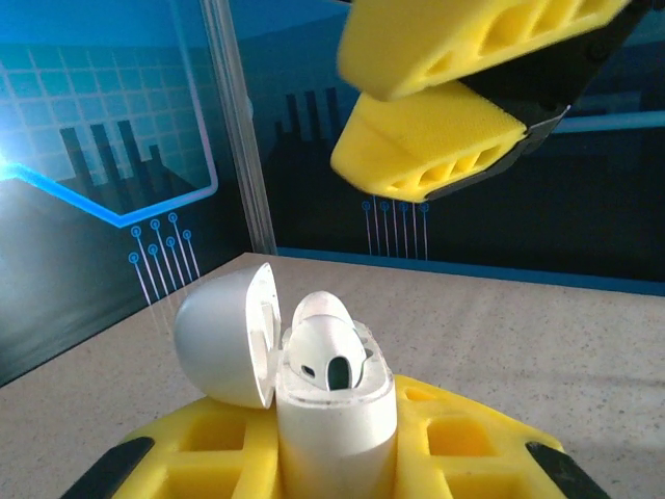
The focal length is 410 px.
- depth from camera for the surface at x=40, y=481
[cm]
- 36.0 centimetres
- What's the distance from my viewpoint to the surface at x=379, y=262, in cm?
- 74.8 centimetres
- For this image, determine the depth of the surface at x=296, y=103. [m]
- 0.737 metres
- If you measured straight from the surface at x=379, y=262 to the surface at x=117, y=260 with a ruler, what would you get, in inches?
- 17.3 inches
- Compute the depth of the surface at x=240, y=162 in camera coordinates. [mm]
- 819 millimetres
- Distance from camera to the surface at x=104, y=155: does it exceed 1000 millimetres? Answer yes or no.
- no
